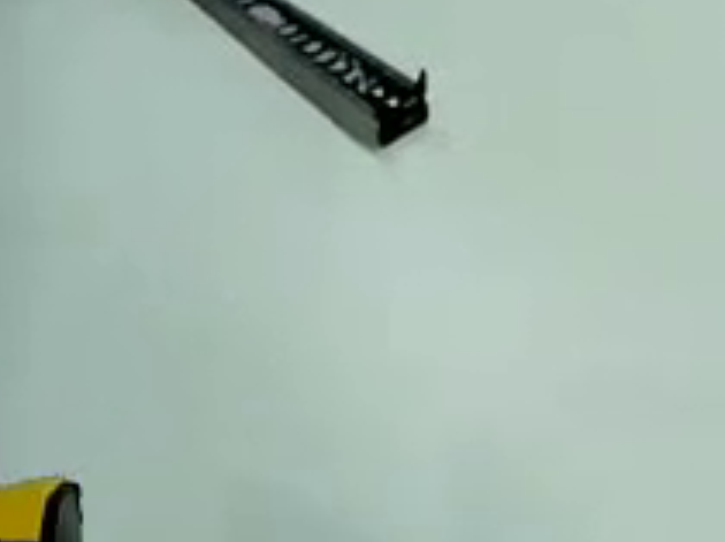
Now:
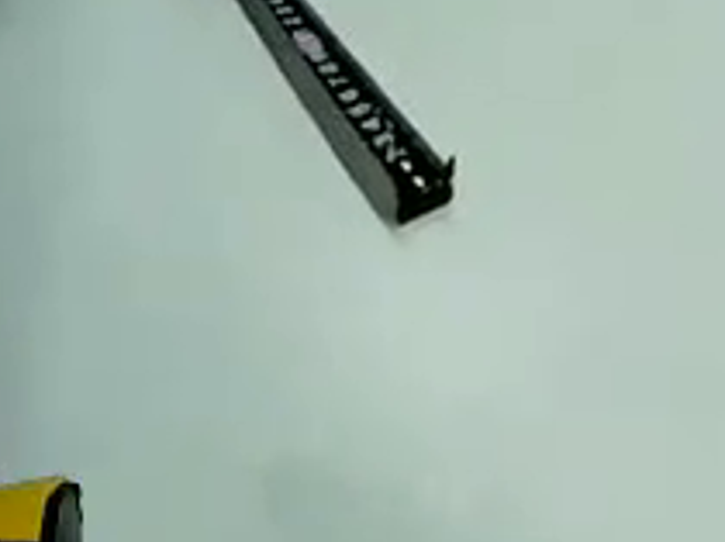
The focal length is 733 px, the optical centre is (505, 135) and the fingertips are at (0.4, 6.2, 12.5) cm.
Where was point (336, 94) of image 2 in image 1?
[301, 49]
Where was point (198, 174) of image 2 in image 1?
[174, 143]
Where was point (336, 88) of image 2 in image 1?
[299, 43]
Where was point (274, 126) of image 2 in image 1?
[239, 90]
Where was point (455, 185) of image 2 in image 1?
[429, 101]
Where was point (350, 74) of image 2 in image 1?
[309, 30]
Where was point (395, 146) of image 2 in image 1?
[365, 79]
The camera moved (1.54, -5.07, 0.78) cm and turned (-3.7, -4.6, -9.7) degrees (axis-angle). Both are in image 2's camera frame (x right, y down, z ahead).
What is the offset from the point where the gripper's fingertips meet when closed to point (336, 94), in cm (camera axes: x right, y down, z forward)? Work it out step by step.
Same point in image 1: (301, 49)
Lens distortion: small
Without the rotation = (301, 49) rotated by (3.7, 4.6, 9.7) degrees = (382, -25)
Parallax in y = -25 - 94 = -119 px
Pixels from centre = -25 - 135 = -160 px
Depth = (focal length * move down - pixels from centre * move ahead) / parallax = (733 * (-5.07) - (-160) * 0.78) / (-119) = (-3716.31 - (-124.8)) / (-119) = -3591.51 / (-119) = 30.2 cm
Right of the camera = (x - centre x) * depth / focal length = (336 - 505) * 30.2 / 733 = -7.0 cm
Down from the camera = (y - centre y) * depth / focal length = (94 - 135) * 30.2 / 733 = -1.7 cm
From the fingertips = (right, down, depth) - fingertips = (-7.0, -1.7, 30.2) - (0.4, 6.2, 12.5) = (-7.4, -7.9, 17.7) cm
Between the fingers? no
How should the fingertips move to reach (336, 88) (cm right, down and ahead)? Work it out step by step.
Same point in image 1: (299, 43)
Lens distortion: small
Without the rotation = (299, 43) rotated by (3.7, 4.6, 9.7) degrees = (381, -32)
Parallax in y = -32 - 88 = -120 px
Pixels from centre = -32 - 135 = -167 px
Depth = (focal length * move down - pixels from centre * move ahead) / parallax = (733 * (-5.07) - (-167) * 0.78) / (-120) = (-3716.31 - (-130.26)) / (-120) = -3586.05 / (-120) = 29.9 cm
Right of the camera = (x - centre x) * depth / focal length = (336 - 505) * 29.9 / 733 = -6.9 cm
Down from the camera = (y - centre y) * depth / focal length = (88 - 135) * 29.9 / 733 = -1.9 cm
From the fingertips = (right, down, depth) - fingertips = (-6.9, -1.9, 29.9) - (0.4, 6.2, 12.5) = (-7.3, -8.1, 17.4) cm
Between the fingers? no
